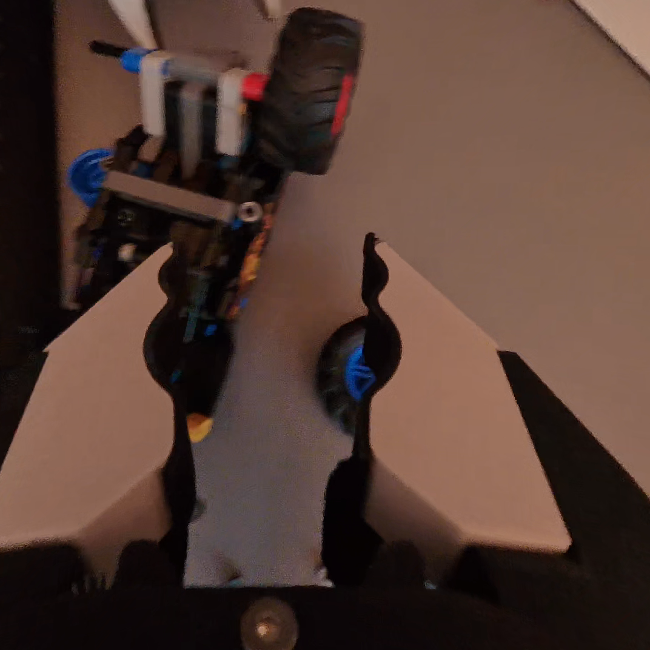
40 cm — is point (280,381) closer than that to the camera? Return a boolean.
true
In the actual world, point (280,381) is how far from point (263,504) in centimetres? Leave out the unit.
5.5
point (375,114) or point (127,485) nearer to camera
point (127,485)
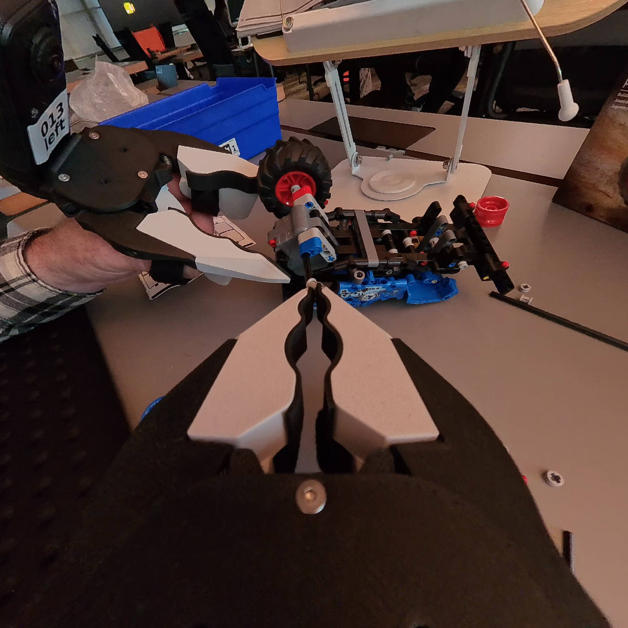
11 cm — is point (329,483) closer than that to the camera? Return a boolean.
true
In the actual world, point (278,342) is how far from point (562,319) in centimetres? Leave out the unit.
23.4
point (230,183) or point (289,29) nearer to camera
point (230,183)
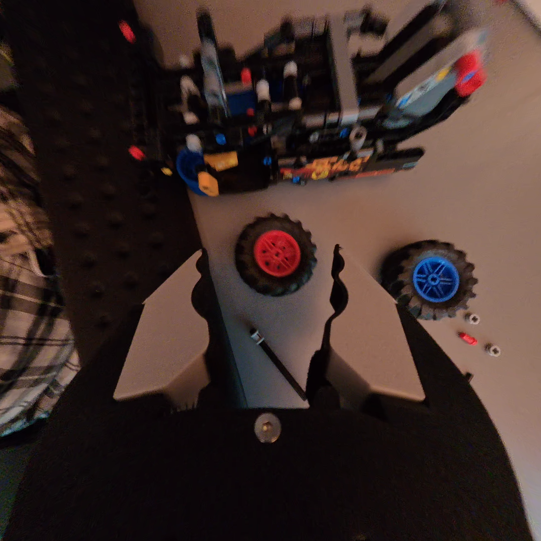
7 cm — is point (38,58) closer than that to the camera? Return a boolean.
false
In the actual world, point (16,33) is how far from point (35,142) in centimetres? Leave out the unit.
8.9
point (136,378) or point (515,154) nearer to camera
point (136,378)
